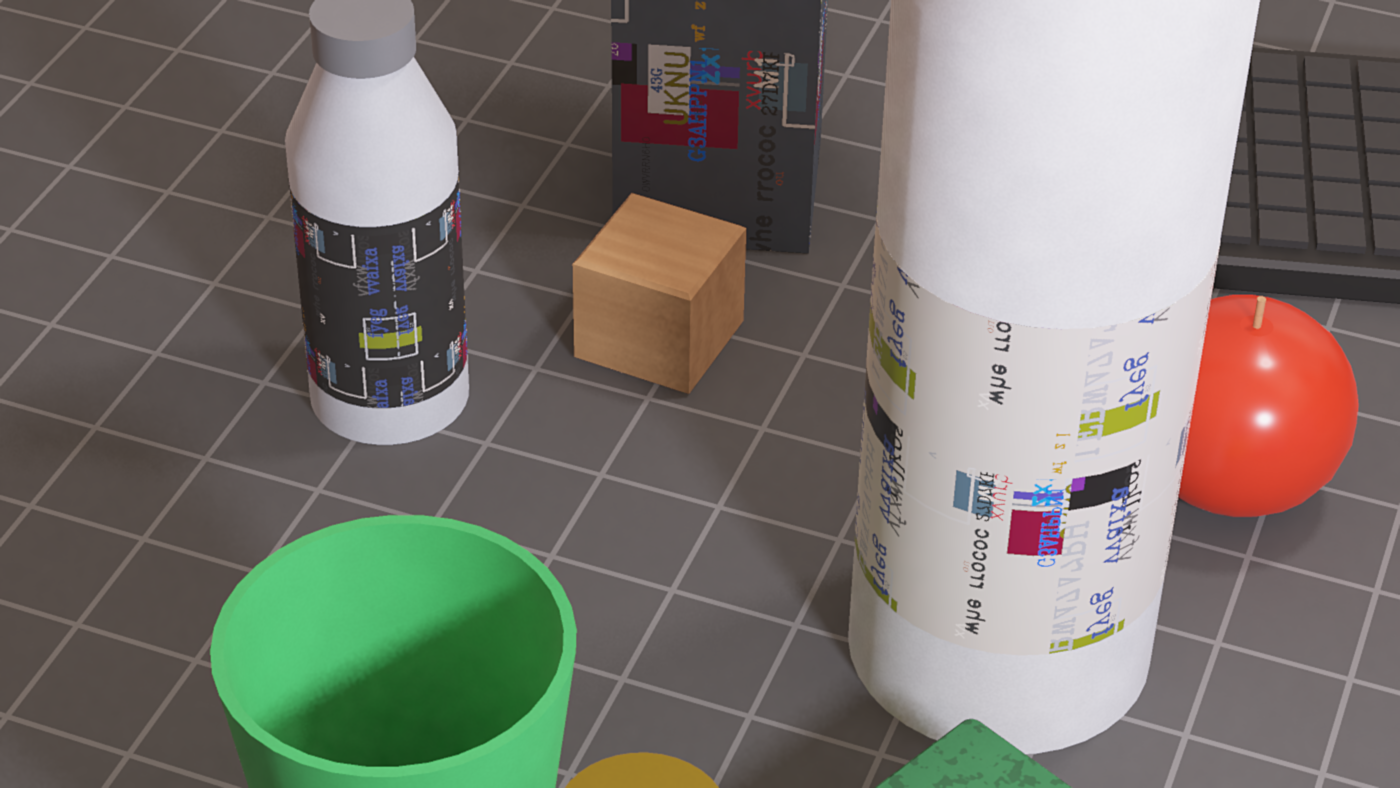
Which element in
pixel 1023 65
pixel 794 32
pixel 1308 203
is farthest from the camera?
pixel 1308 203

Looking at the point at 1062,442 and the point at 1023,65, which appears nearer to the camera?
the point at 1023,65

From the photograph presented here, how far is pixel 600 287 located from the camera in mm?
918

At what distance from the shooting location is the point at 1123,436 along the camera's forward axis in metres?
0.744

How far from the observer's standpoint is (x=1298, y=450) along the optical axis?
85.3cm

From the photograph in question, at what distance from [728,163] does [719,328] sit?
62 mm

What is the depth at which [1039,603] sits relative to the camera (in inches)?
30.60

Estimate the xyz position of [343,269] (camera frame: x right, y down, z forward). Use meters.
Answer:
(-0.106, -0.037, 0.867)

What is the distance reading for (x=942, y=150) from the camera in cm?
69.7

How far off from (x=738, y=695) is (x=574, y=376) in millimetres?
149

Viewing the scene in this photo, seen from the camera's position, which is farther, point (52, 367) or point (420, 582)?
point (52, 367)

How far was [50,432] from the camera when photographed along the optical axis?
2.996 feet

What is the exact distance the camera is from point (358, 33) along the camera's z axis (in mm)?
827

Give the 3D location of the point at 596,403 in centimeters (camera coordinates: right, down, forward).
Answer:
(-3.3, 0.3, 92.7)

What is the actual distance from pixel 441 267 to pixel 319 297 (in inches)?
1.51

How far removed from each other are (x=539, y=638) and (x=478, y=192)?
321mm

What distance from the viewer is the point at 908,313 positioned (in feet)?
2.417

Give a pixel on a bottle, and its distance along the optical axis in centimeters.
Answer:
(377,230), 85.6 centimeters
